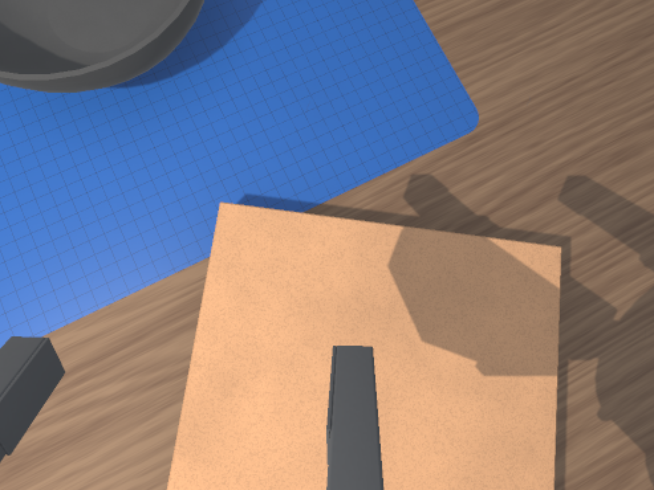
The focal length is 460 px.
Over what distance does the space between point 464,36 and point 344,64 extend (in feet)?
0.274

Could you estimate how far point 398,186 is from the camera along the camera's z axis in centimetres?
28.1

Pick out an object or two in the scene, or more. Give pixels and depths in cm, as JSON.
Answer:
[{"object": "box", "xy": [433, 367], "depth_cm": 24.2}]

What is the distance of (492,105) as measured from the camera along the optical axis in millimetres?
289

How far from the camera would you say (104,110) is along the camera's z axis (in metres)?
0.285

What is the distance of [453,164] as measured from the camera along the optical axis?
28.3 cm

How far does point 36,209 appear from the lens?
0.276 m

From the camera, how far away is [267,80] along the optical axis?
0.289m

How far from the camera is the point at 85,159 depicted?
281 millimetres

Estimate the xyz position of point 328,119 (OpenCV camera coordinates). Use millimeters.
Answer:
(1, -79, 286)

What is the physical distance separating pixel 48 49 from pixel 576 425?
38.1 cm

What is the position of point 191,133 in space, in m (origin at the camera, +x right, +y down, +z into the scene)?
(-0.082, -0.069, 0.284)

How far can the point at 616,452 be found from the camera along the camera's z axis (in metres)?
0.260

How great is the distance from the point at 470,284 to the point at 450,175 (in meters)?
0.072

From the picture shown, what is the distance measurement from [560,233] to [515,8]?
0.156 m
